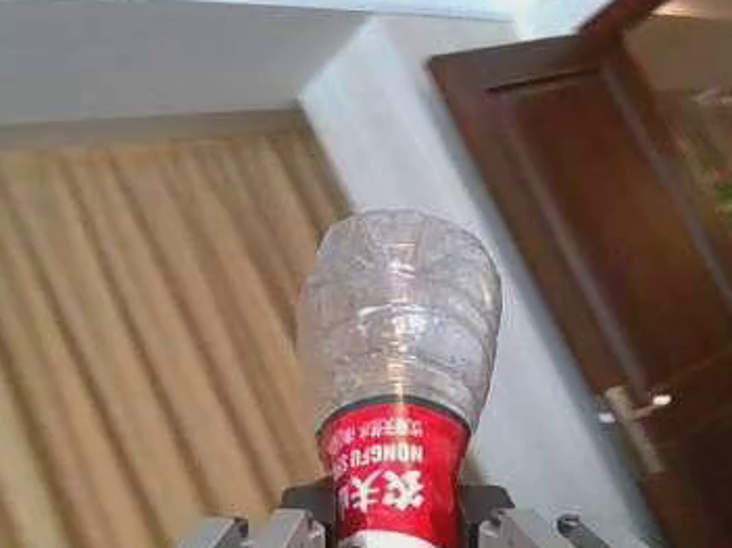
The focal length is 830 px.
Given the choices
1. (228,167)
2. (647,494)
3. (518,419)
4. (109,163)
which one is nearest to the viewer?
(647,494)

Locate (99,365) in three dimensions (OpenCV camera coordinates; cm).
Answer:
(-76.4, 26.4, 232.8)

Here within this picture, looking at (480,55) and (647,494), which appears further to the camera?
(480,55)

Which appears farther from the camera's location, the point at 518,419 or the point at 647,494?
the point at 518,419

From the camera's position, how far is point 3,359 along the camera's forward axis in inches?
85.26

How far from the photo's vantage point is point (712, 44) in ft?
8.683

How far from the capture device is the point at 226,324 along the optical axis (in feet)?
8.723

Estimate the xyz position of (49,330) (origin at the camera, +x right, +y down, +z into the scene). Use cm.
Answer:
(-89.2, 15.9, 228.8)

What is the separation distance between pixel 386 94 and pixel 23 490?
4.846 ft

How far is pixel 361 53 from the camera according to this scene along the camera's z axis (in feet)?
8.158

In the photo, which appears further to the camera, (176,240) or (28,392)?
(176,240)

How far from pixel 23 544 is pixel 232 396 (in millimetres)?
759

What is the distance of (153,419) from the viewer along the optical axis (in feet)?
7.708

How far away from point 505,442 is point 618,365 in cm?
42.0

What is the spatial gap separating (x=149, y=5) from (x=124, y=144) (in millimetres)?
878

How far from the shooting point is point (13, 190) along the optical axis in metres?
2.414

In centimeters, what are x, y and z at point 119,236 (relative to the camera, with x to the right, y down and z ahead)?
(-76.8, -11.6, 255.9)

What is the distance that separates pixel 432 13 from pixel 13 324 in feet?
5.136

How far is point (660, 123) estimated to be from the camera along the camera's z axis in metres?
2.599

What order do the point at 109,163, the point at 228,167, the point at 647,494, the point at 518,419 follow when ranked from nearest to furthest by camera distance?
the point at 647,494 < the point at 518,419 < the point at 109,163 < the point at 228,167

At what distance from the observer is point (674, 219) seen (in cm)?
247.8

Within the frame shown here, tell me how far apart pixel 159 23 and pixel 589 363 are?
53.89 inches

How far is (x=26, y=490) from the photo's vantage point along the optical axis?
2.039 m
